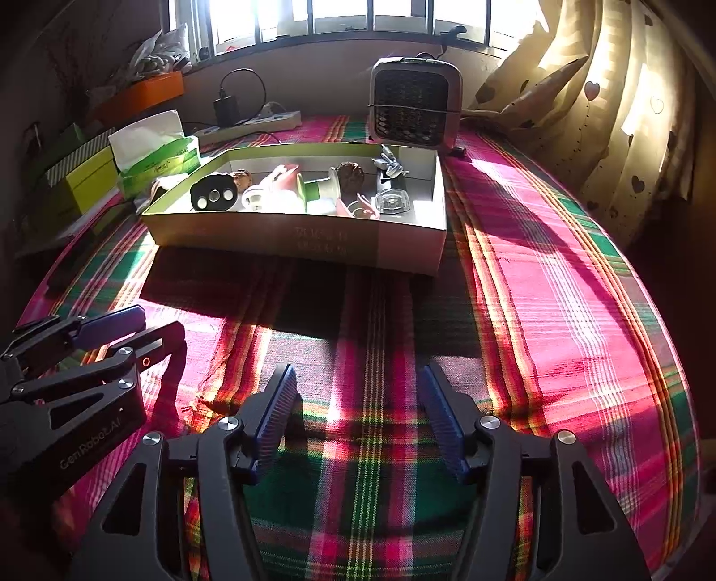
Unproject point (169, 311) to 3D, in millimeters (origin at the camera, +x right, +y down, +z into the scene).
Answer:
(-125, 8, 155)

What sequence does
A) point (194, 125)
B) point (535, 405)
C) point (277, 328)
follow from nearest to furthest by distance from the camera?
point (535, 405)
point (277, 328)
point (194, 125)

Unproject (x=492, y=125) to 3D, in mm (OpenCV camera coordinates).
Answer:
(288, -367, 441)

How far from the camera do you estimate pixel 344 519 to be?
83 millimetres

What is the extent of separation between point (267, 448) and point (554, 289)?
0.197m

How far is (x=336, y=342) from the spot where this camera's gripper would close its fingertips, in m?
0.021

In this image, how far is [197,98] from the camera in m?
0.501

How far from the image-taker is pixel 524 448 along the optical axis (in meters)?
0.064

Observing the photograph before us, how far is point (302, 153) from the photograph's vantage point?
0.259 m

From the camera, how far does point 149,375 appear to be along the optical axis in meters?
0.123

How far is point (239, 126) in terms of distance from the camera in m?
0.427

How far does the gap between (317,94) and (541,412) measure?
0.709 meters

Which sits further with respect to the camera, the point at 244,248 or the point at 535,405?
the point at 244,248

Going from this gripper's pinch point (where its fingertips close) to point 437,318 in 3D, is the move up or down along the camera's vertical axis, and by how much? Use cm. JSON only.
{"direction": "up", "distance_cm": 2.6}

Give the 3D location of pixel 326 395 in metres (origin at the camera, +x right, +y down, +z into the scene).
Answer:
(-0.013, 0.044, 0.121)

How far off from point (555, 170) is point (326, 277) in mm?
715

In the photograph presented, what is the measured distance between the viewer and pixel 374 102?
284 mm

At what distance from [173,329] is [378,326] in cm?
11.5

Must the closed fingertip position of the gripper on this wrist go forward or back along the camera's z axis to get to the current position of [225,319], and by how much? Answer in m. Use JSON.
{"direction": "forward", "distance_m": 0.021}

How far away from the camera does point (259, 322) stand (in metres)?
0.149

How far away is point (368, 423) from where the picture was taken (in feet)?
0.365

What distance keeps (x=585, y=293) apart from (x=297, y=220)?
213mm

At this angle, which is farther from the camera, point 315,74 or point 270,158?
point 315,74

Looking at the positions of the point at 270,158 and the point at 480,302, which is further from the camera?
the point at 270,158

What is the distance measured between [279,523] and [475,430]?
84mm

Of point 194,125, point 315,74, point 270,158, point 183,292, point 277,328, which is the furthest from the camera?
point 194,125

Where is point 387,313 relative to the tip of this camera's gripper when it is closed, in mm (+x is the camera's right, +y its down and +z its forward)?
(17, -29, 22)
